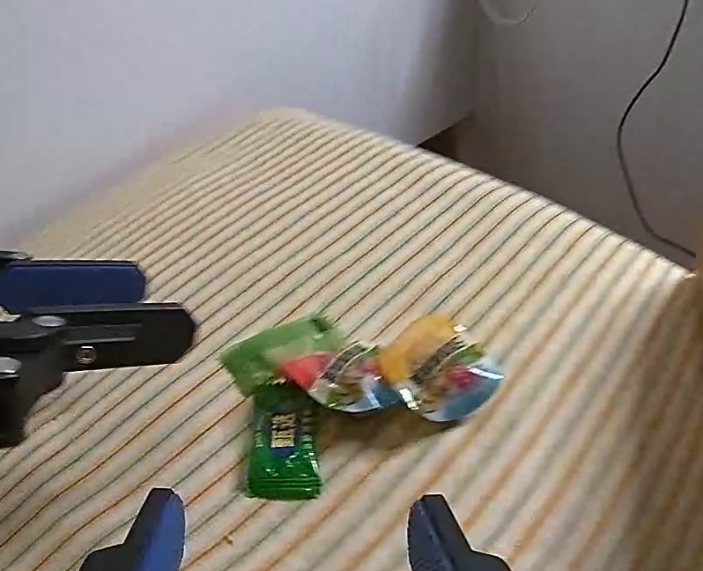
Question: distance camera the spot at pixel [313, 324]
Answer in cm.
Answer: 22.0 cm.

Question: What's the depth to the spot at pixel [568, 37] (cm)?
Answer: 49.0 cm.

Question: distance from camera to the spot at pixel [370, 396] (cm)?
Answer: 17.5 cm.

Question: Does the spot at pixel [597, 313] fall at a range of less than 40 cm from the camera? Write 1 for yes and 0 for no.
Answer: 1

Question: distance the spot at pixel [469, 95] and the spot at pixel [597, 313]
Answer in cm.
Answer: 48.2 cm.

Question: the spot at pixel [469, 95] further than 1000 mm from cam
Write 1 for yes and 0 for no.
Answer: 0

